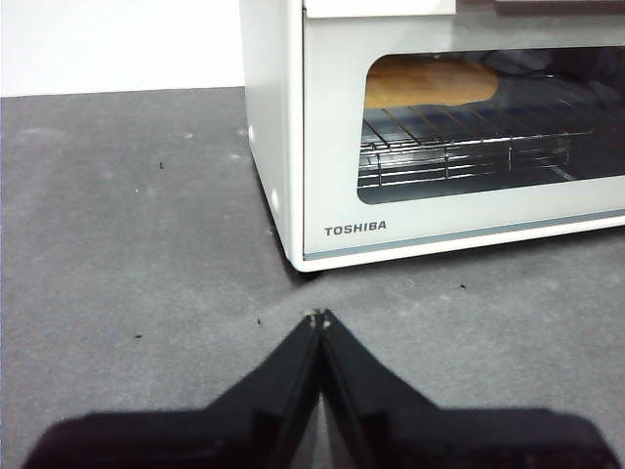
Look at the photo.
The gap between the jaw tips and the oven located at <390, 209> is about 6.5 in.
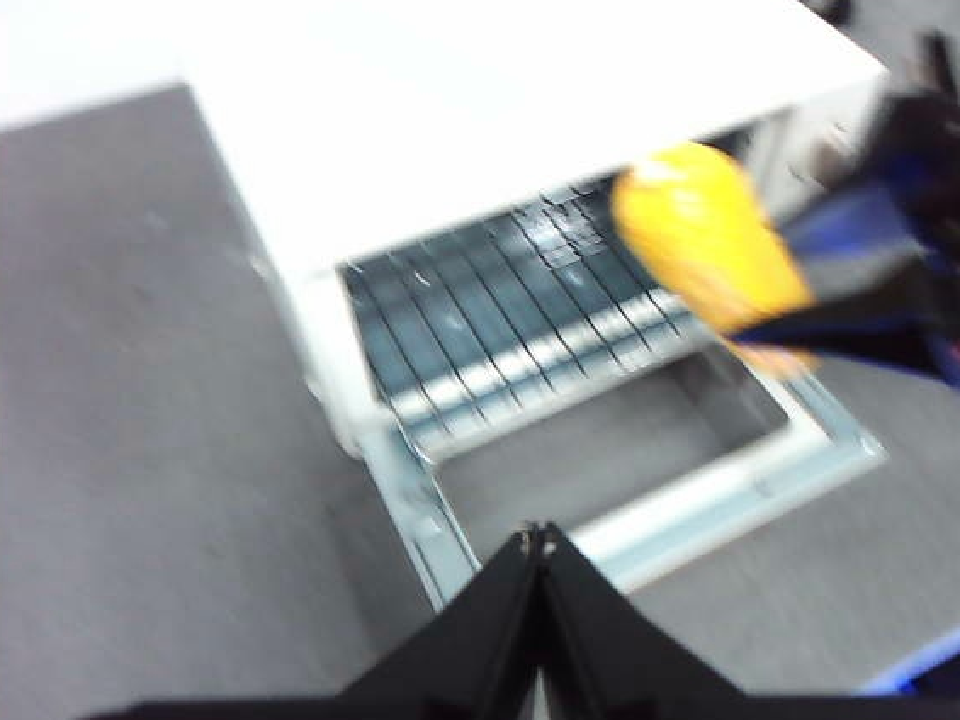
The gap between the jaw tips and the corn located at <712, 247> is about 10.6 in.
